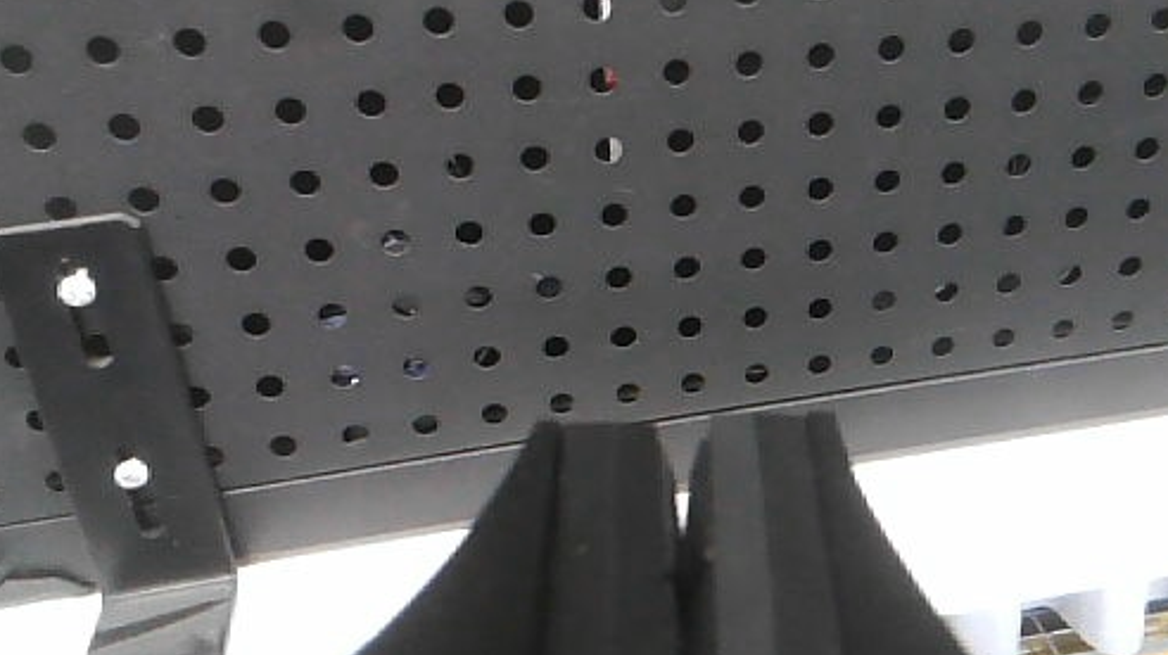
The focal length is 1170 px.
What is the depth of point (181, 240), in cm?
25.0
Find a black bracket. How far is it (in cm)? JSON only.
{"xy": [77, 285], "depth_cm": 24.8}
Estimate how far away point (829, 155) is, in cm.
26.9
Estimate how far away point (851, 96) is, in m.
0.264
